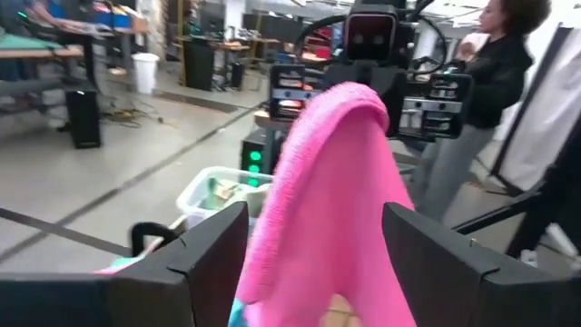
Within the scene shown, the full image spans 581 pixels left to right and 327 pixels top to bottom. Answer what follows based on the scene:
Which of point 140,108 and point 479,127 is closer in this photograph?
point 479,127

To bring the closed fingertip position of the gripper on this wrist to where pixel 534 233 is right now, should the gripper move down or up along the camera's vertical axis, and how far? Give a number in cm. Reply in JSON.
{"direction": "down", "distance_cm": 12.0}

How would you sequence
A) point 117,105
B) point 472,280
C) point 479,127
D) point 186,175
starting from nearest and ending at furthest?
point 472,280 < point 479,127 < point 186,175 < point 117,105

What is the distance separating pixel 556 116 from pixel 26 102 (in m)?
5.47

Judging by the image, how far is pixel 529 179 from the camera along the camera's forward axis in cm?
296.7

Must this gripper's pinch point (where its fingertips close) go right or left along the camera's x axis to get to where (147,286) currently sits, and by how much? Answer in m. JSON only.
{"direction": "left", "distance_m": 0.032}

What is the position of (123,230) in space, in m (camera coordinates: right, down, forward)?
(-1.140, 0.435, 1.975)

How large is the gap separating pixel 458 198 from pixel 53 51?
14.618 ft

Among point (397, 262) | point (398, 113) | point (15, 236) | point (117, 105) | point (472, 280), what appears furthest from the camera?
point (117, 105)

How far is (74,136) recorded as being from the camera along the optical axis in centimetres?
295.9

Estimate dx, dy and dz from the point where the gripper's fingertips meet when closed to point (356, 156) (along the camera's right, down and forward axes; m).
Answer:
(0.025, -0.024, 0.054)

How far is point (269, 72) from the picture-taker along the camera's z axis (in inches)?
11.34

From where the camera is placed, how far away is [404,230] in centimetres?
9.0

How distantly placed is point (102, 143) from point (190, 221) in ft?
10.72

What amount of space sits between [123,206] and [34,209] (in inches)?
21.96

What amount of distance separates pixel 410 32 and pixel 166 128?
4.00m

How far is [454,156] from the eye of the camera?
65.50 inches

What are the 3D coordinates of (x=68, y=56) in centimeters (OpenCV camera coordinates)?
(-242.2, -118.1, 314.4)

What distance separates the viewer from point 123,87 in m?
5.04

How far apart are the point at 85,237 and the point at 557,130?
397.1cm

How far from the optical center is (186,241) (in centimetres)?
7.2

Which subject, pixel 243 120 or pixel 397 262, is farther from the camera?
pixel 243 120

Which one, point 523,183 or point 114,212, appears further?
point 523,183

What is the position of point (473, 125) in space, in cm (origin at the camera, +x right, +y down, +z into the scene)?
(94.2, -20.9, 151.6)

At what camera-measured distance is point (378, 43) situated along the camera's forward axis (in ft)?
0.90

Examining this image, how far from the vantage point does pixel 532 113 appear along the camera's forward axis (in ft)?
10.14

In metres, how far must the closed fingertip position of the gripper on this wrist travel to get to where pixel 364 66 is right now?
0.20
